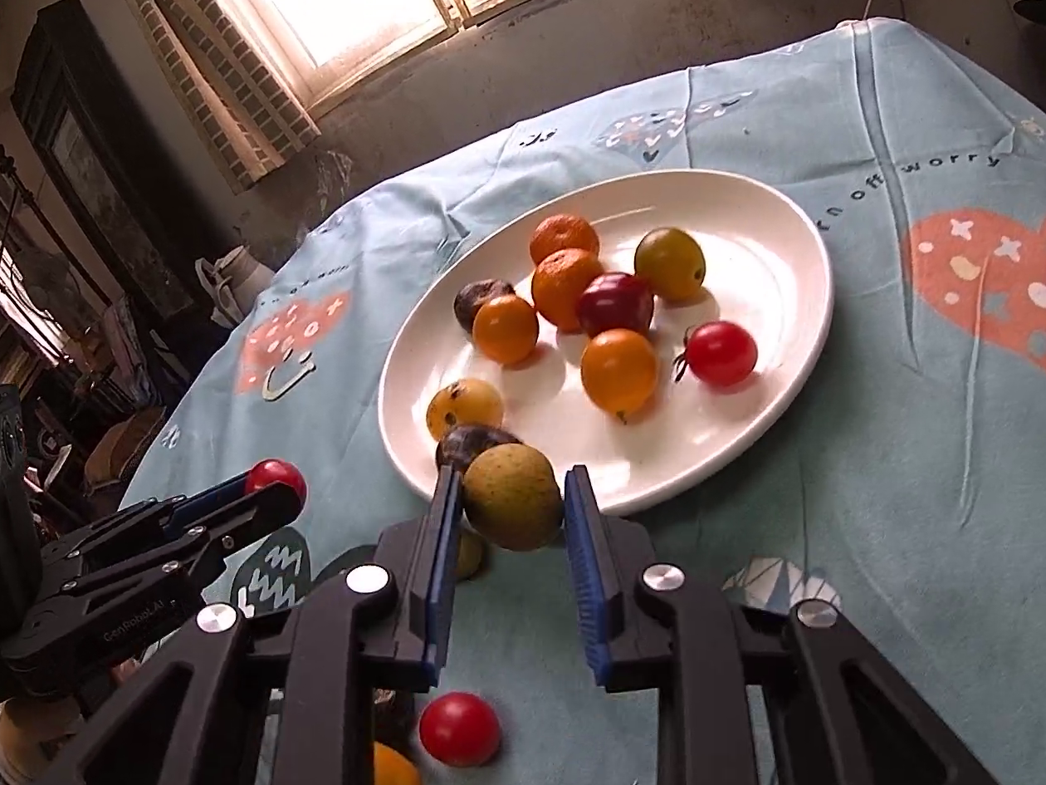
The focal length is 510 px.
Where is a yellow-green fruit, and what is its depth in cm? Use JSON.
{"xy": [512, 494], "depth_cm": 11.9}
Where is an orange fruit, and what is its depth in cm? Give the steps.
Location: (563, 273)
Edge pixels: (549, 320), (577, 249)
Span in pixels = sqrt((577 - 549)^2 + (320 - 249)^2) = 76 px
True span: about 4.2 cm
Distance = focal length * true span / span in pixels = 510 * 4.2 / 76 = 28.2 cm
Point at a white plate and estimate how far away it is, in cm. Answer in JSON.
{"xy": [770, 277], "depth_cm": 23.8}
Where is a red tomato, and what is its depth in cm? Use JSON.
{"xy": [457, 727], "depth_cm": 14.3}
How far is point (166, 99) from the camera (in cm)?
118.3
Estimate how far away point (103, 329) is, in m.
1.669
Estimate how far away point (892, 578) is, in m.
0.121
